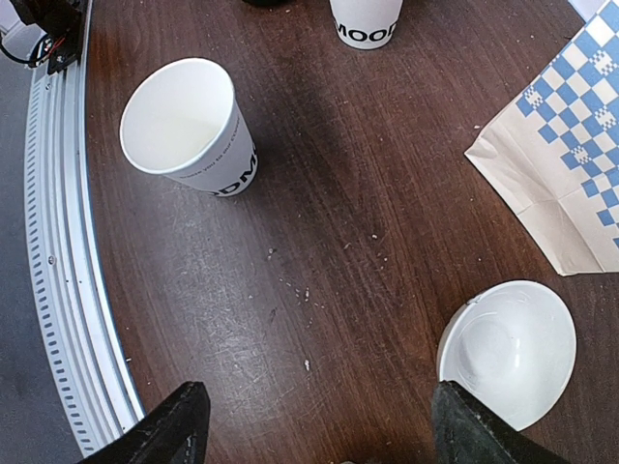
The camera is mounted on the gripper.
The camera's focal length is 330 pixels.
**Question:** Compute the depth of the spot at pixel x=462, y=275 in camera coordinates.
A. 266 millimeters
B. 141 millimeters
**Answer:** A

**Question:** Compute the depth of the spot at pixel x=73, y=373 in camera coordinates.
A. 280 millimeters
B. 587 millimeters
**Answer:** A

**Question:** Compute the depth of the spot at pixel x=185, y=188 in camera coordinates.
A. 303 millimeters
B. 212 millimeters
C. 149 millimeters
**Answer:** A

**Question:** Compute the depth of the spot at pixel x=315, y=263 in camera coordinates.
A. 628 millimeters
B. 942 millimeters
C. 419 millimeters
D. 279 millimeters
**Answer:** D

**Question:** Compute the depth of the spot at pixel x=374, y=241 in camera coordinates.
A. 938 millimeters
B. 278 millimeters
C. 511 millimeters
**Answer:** B

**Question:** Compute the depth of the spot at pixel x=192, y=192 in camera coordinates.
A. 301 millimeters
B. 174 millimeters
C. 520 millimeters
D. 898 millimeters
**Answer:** A

